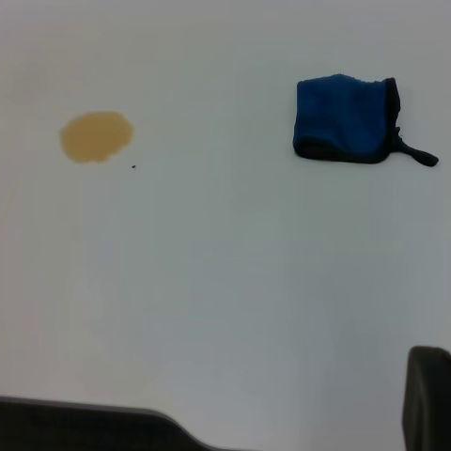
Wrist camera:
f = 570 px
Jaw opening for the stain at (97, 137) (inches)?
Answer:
3.1 in
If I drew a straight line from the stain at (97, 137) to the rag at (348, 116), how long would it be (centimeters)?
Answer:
27.1 cm
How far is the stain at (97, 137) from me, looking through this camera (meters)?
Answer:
0.619 m
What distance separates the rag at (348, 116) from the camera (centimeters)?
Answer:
61.4 cm
